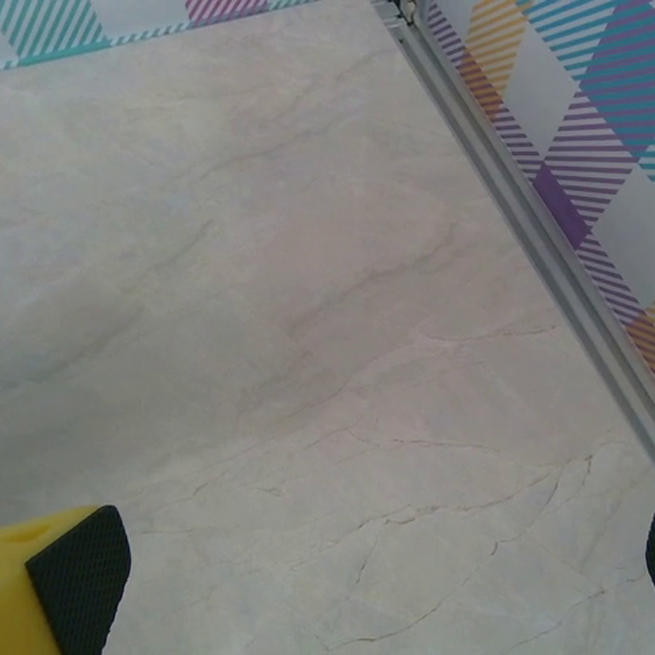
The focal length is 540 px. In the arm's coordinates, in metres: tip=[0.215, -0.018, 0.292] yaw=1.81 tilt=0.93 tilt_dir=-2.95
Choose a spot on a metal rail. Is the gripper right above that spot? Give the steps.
Metal rail: pixel (549, 246)
Spot straight below the gripper: (360, 581)
Offset right in the picture ~ 0.173 m
Offset up in the picture ~ 0.281 m
Picture right, in the arm's axes = (cos(yaw), sin(yaw)) = (cos(1.81), sin(1.81)) = (-0.237, 0.972)
Picture up, in the arm's axes = (-sin(yaw), cos(yaw)) = (-0.972, -0.237)
Move = offset right * picture right + offset up * picture up = 0.173 * (-0.237, 0.972) + 0.281 * (-0.972, -0.237) = (-0.314, 0.102) m
Target = tip + move = (0.215, -0.018) + (-0.314, 0.102) = (-0.099, 0.084) m
Length of the move = sqrt((-0.314)**2 + 0.102**2) = 0.330 m
Lined up (within 0.02 m)? 0.330 >= 0.02, so no
